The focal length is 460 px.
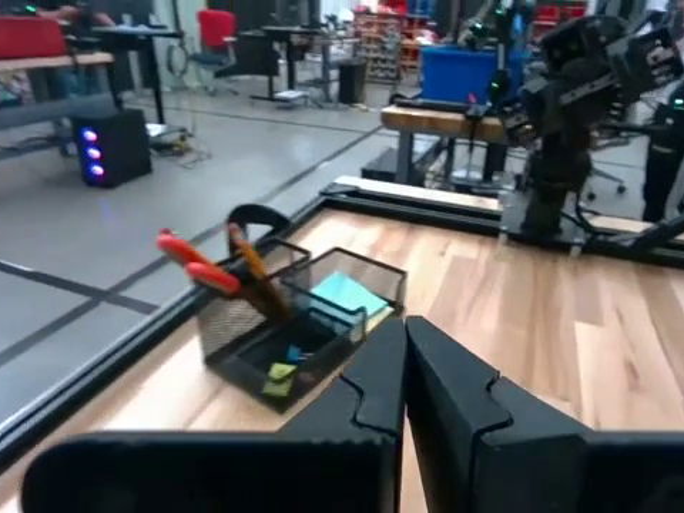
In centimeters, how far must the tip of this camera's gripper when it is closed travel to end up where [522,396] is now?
4.5

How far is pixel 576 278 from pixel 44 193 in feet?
11.654

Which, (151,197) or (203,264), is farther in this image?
(151,197)

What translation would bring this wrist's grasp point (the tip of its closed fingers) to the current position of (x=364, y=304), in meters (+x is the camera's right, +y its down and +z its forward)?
(0.008, 0.032, 0.393)

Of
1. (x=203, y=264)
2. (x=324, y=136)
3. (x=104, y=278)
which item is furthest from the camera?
(x=324, y=136)

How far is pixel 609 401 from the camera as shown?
412mm

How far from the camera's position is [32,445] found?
0.367 meters

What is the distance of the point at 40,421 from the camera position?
0.372 metres

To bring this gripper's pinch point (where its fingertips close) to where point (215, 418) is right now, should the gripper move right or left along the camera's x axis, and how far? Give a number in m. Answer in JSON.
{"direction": "left", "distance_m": 0.122}

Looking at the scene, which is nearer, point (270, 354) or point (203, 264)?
point (203, 264)

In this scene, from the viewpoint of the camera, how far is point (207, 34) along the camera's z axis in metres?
5.562

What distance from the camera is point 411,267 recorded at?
0.631m

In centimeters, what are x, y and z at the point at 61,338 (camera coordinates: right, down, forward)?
(-109.3, 32.1, 185.9)

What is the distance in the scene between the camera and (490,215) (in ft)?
2.509

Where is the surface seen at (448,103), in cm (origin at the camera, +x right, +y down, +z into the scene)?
(43.8, -62.9, 187.6)

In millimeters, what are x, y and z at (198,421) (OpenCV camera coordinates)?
(-119, 137, 390)

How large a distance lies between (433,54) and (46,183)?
2.933m

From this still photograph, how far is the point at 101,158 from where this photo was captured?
325.5 cm

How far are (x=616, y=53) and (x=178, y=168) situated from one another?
3678mm

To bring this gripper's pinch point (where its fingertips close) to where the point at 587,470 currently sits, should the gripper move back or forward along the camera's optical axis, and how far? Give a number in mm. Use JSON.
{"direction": "back", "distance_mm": 74}

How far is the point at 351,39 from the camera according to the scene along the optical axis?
5.683 meters

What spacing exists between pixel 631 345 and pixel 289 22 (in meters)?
6.138

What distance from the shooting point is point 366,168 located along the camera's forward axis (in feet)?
7.479

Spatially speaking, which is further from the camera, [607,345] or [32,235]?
[32,235]

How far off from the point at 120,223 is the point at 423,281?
267.2 centimetres

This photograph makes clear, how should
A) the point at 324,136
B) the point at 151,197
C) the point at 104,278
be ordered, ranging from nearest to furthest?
the point at 104,278
the point at 151,197
the point at 324,136

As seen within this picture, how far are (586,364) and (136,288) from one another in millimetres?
2110
